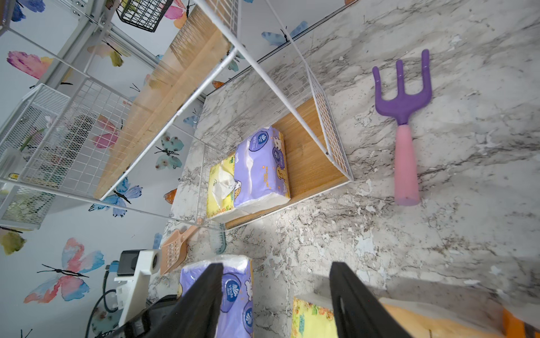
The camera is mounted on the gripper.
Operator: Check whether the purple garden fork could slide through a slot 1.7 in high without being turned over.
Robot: Yes.
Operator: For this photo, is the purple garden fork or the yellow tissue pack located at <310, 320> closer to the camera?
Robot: yellow tissue pack
